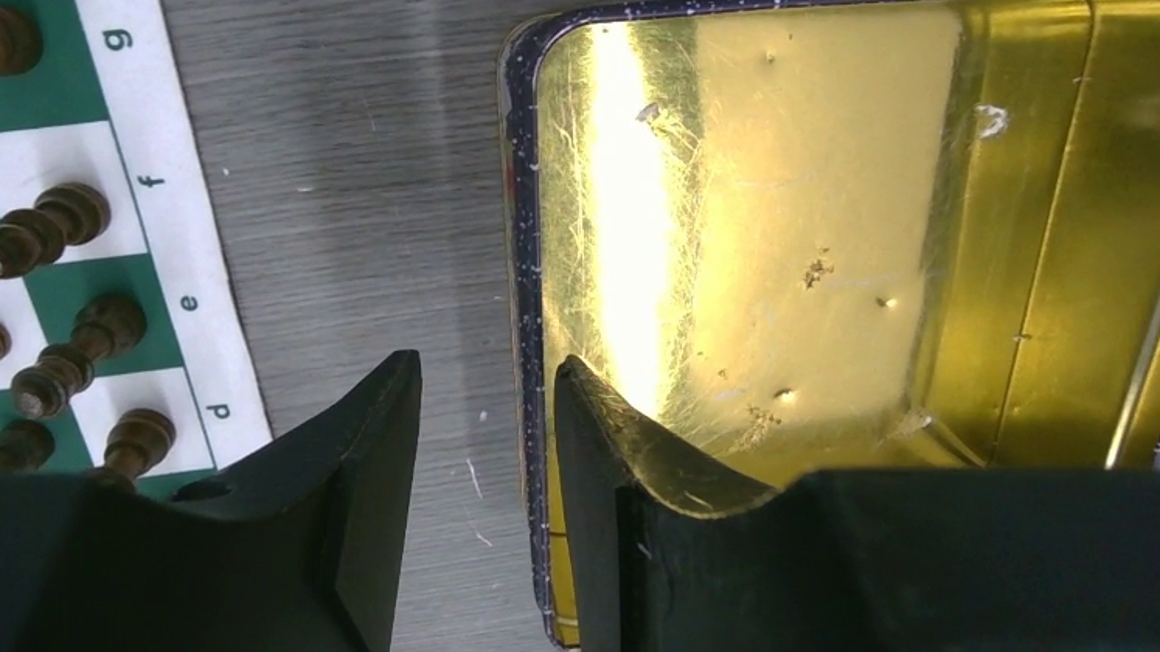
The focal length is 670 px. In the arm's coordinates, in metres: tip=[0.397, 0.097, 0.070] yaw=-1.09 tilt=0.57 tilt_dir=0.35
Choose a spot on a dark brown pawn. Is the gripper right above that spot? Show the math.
Dark brown pawn: pixel (67, 218)
Spot straight below the gripper: (469, 289)
Offset right in the image ≈ -0.104 m
Offset up in the image ≈ 0.028 m
Image right, in the arm's axes = (cos(yaw), sin(yaw)) = (cos(-1.09), sin(-1.09)) = (0.462, -0.887)
Image up, in the arm's axes = (-sin(yaw), cos(yaw)) = (0.887, 0.462)
Move = offset right * image right + offset up * image up = -0.104 * (0.462, -0.887) + 0.028 * (0.887, 0.462) = (-0.023, 0.105) m
Goal = tip + move = (0.397, 0.097) + (-0.023, 0.105) = (0.374, 0.202) m
Length of the move = sqrt((-0.023)^2 + 0.105^2) = 0.107 m
Lined up (within 0.02 m)? 0.107 >= 0.02, so no
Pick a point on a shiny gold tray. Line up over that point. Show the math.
Shiny gold tray: pixel (836, 177)
Spot straight below the gripper: (469, 289)
Offset right in the image ≈ 0.110 m
Offset up in the image ≈ 0.034 m
Image right, in the arm's axes = (cos(yaw), sin(yaw)) = (cos(-1.09), sin(-1.09)) = (0.462, -0.887)
Image up, in the arm's axes = (-sin(yaw), cos(yaw)) = (0.887, 0.462)
Move = offset right * image right + offset up * image up = 0.110 * (0.462, -0.887) + 0.034 * (0.887, 0.462) = (0.081, -0.082) m
Goal = tip + move = (0.397, 0.097) + (0.081, -0.082) = (0.478, 0.015) m
Length of the move = sqrt(0.081^2 + (-0.082)^2) = 0.115 m
Lined up before moving (within 0.02 m)? 0.115 >= 0.02, so no
